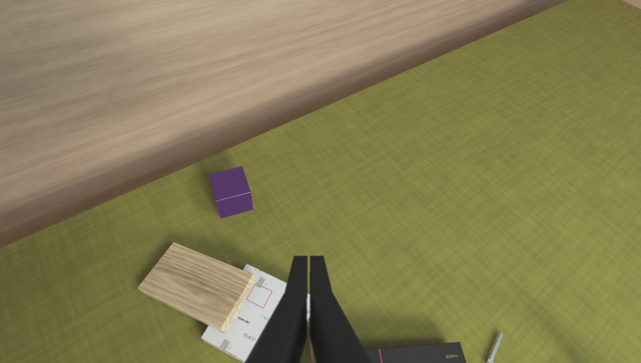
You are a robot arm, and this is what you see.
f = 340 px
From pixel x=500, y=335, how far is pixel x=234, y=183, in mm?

322

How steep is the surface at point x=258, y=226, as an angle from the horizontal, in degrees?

0

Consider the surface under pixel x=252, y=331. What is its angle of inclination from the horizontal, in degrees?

0

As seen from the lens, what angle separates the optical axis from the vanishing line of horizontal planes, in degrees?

54

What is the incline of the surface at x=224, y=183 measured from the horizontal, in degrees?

0

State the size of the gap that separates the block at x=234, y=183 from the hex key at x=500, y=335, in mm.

292

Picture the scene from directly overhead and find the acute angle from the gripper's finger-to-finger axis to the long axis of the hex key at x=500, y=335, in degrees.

51

